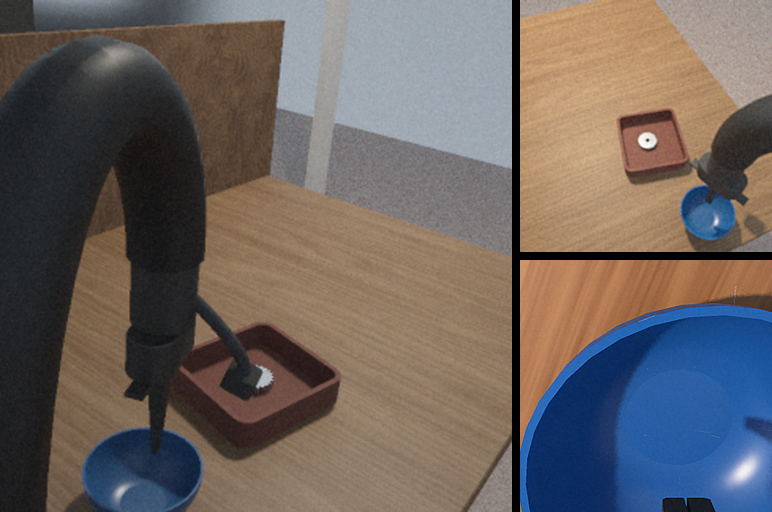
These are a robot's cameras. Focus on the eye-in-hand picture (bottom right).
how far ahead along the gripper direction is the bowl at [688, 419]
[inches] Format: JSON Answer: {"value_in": 2.8}
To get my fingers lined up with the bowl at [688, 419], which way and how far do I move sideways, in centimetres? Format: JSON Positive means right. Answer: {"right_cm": 1.4}
